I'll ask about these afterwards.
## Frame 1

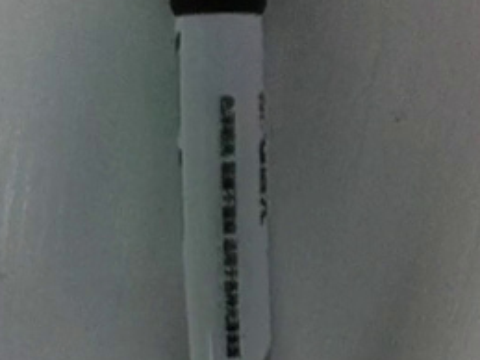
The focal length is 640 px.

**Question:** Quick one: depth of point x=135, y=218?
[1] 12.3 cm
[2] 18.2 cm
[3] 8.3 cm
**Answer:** [3] 8.3 cm

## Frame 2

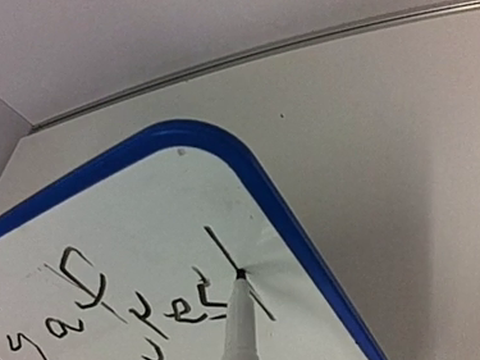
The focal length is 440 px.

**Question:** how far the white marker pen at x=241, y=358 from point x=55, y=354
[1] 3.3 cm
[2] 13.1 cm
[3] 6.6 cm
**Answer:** [2] 13.1 cm

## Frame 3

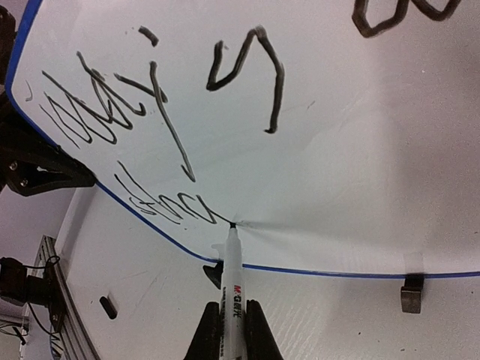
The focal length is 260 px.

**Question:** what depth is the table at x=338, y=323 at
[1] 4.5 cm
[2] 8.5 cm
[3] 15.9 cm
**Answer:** [3] 15.9 cm

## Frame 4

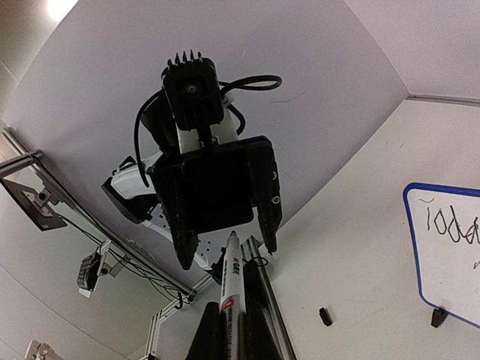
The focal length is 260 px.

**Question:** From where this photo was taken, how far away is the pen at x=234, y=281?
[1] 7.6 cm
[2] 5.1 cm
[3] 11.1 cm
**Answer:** [3] 11.1 cm

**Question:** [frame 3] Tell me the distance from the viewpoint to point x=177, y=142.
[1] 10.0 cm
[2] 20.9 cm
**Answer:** [1] 10.0 cm

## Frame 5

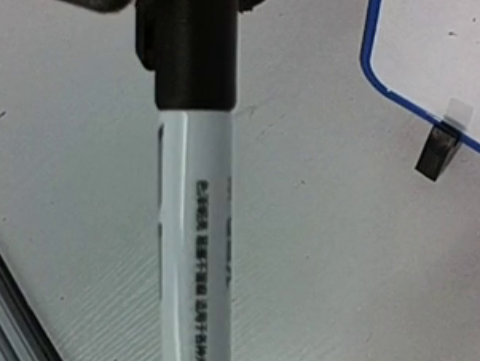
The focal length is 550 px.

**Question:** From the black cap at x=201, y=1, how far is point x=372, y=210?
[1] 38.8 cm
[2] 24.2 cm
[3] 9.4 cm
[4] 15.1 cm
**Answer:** [2] 24.2 cm

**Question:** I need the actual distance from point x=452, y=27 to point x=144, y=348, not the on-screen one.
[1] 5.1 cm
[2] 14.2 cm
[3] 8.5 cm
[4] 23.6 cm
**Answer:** [4] 23.6 cm

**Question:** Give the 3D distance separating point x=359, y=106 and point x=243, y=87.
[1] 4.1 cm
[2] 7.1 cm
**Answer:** [2] 7.1 cm

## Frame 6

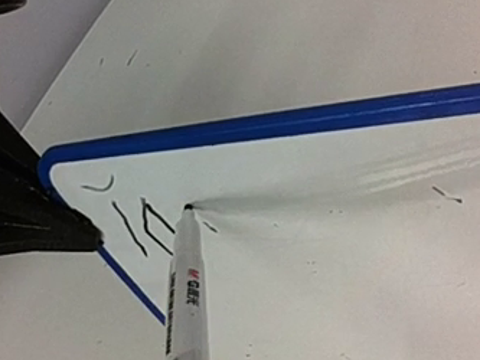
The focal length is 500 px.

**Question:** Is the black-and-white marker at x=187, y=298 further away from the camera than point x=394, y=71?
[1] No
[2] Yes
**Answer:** [1] No

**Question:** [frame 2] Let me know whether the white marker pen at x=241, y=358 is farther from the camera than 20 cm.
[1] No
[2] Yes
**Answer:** [1] No

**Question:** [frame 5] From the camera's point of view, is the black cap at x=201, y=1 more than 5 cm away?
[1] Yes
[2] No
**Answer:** [1] Yes

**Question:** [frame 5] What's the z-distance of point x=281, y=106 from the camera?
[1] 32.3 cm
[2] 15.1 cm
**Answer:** [1] 32.3 cm

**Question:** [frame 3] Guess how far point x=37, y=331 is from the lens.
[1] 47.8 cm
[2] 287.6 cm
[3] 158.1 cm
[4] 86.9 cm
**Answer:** [1] 47.8 cm

